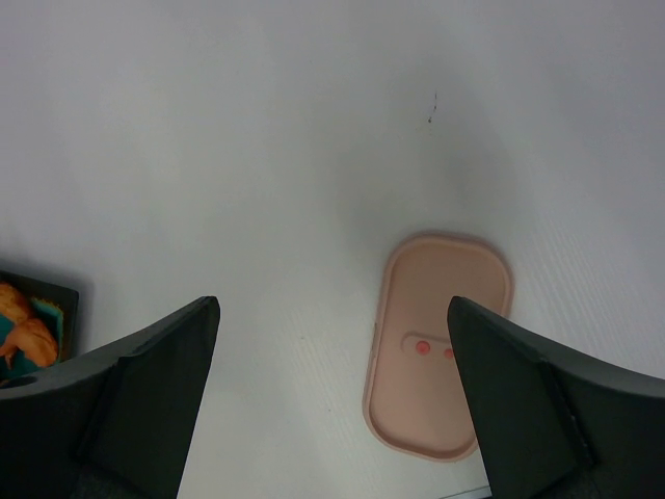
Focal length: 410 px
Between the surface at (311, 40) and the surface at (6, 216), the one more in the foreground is the surface at (311, 40).
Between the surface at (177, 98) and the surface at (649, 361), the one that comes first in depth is the surface at (649, 361).
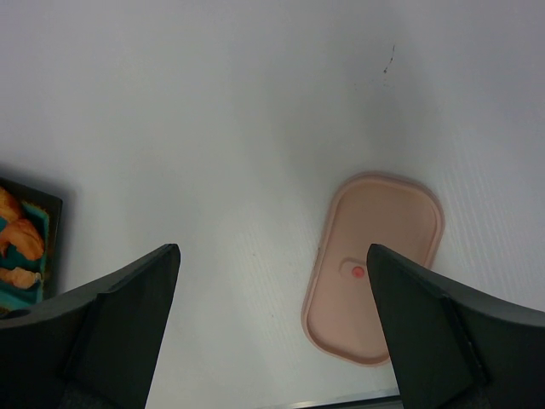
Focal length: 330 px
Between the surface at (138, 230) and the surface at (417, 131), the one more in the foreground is the surface at (417, 131).
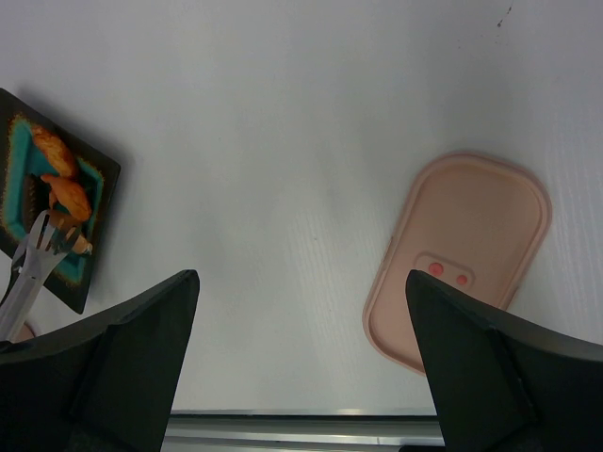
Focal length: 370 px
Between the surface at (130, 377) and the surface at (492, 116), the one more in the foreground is the surface at (130, 377).
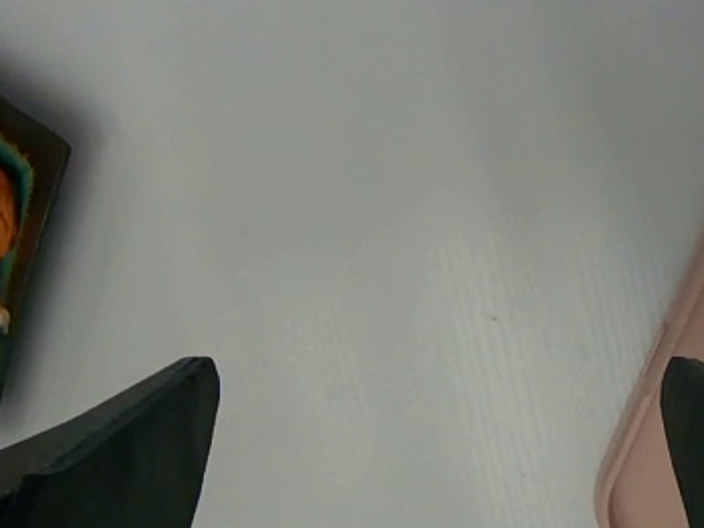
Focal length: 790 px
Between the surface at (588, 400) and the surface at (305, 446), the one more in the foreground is the surface at (588, 400).
